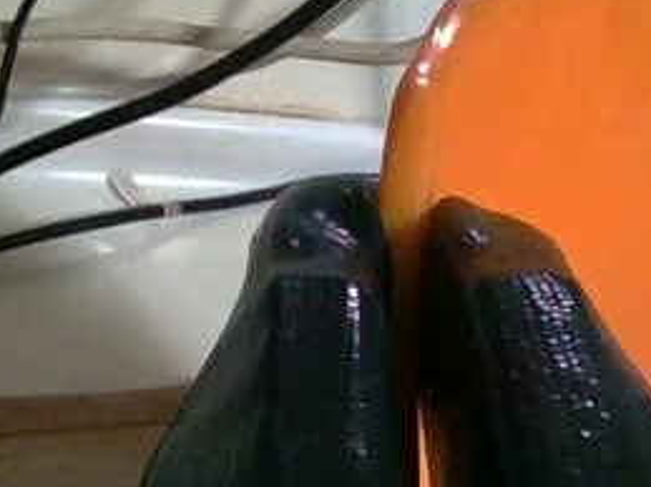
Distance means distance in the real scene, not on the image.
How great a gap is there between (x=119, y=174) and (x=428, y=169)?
339mm

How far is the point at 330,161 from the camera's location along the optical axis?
0.48 metres

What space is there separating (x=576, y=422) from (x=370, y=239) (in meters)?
0.03

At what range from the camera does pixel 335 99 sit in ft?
1.53

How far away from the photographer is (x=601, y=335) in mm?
73

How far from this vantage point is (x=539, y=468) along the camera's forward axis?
0.06 meters

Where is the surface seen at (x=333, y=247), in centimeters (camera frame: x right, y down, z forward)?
(0.1, 0.0, 8.1)

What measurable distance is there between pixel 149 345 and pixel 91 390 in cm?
3.3

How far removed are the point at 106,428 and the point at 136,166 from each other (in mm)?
134

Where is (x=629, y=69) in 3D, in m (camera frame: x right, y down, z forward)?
(0.044, -0.026, 0.147)

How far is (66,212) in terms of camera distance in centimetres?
40.1

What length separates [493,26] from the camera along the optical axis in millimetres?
114

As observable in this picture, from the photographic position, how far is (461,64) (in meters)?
0.10

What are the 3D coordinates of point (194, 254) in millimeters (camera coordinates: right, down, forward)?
(-54, 4, 418)

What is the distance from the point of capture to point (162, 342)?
37.4 centimetres

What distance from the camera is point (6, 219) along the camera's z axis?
0.39m

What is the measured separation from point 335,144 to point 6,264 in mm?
168
